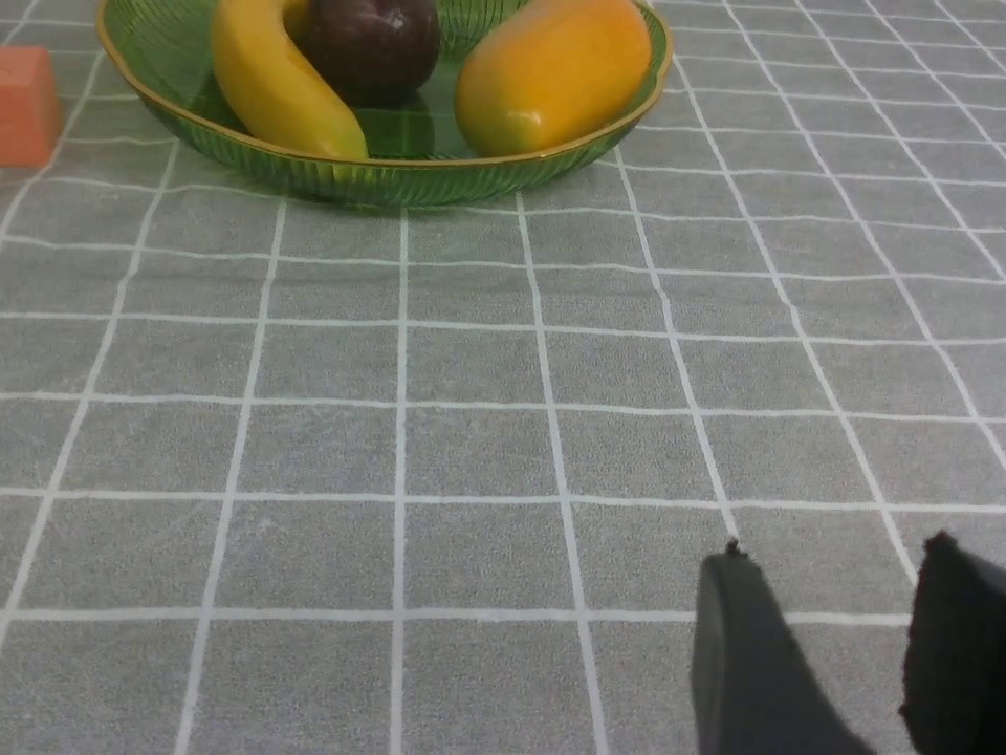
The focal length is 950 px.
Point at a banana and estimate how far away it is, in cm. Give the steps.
Pixel: (296, 116)
Edges: (230, 105), (314, 69)
Apparent size = √((314 − 230)² + (105 − 69)²) = 91 px
True size ≈ 3.9 cm
Depth = focal length × true size / apparent size = 950 × 3.9 / 91 = 40.7 cm
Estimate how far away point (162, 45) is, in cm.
42.8
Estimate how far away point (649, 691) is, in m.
0.239
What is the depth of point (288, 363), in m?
0.315
